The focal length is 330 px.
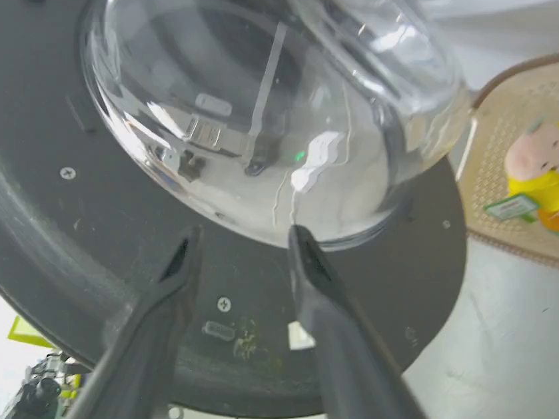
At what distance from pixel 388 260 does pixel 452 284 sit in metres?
0.06

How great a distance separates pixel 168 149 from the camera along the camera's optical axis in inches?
7.39

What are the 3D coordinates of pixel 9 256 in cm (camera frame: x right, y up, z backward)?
(-12.7, -2.2, -13.7)

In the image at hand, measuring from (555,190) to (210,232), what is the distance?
0.43 m

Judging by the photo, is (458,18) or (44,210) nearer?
(44,210)

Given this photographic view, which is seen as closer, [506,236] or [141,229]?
[141,229]

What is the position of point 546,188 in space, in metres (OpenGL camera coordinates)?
(0.313, 0.025, -0.421)

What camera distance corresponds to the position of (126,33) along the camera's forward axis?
18.8 centimetres

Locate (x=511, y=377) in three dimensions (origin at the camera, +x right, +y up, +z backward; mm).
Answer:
(342, -249, -513)

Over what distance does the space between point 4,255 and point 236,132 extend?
14.0 cm

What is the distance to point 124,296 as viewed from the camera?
14.8cm

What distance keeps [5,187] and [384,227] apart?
24.0cm

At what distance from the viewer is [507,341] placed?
528mm

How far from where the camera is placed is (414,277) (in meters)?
0.25

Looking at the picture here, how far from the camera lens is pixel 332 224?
233mm

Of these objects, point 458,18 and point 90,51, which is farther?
point 458,18

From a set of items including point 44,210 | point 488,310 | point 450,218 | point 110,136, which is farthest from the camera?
point 488,310

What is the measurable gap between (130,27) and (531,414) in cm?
66.0

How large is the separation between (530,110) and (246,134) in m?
0.49

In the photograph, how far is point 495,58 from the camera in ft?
1.68

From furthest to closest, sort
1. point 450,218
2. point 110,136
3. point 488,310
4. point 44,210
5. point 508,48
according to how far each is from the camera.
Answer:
1. point 488,310
2. point 508,48
3. point 450,218
4. point 110,136
5. point 44,210

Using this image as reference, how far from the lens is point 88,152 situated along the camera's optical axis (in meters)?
0.17

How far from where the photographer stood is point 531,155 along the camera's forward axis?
0.41m
